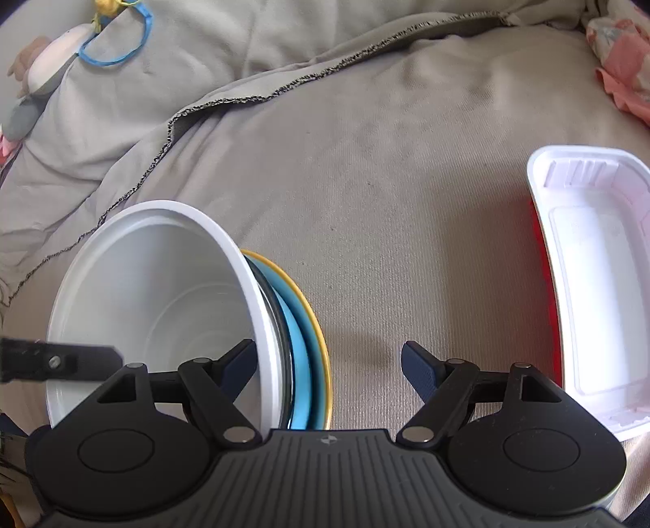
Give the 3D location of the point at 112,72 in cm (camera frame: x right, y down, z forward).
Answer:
(-38.6, -35.9, 34.5)

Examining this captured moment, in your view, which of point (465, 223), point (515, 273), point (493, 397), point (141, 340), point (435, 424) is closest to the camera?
point (435, 424)

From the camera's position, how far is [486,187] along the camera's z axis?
0.624ft

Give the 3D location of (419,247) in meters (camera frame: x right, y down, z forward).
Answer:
(0.060, -0.017, 0.192)

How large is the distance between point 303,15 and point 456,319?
1.501ft

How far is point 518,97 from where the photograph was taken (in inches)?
8.26

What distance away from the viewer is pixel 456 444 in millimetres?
50

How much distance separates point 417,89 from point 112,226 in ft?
0.958

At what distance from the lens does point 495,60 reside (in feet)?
0.787

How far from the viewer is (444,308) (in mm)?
171

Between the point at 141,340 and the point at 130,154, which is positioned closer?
the point at 141,340

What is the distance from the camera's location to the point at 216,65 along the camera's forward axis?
38.4 cm

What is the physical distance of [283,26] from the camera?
342 mm

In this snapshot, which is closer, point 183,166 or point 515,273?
point 515,273

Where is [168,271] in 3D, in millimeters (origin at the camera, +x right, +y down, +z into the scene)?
(-76, -1, 130)

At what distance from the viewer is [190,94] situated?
0.419m

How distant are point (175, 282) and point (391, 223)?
0.144 m

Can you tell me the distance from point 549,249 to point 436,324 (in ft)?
0.258

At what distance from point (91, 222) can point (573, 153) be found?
29.74 inches

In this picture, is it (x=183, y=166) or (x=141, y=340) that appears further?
(x=183, y=166)

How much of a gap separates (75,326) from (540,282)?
0.878ft

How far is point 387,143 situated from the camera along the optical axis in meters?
0.241

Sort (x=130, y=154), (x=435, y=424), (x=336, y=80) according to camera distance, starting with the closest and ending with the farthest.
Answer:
(x=435, y=424) < (x=336, y=80) < (x=130, y=154)
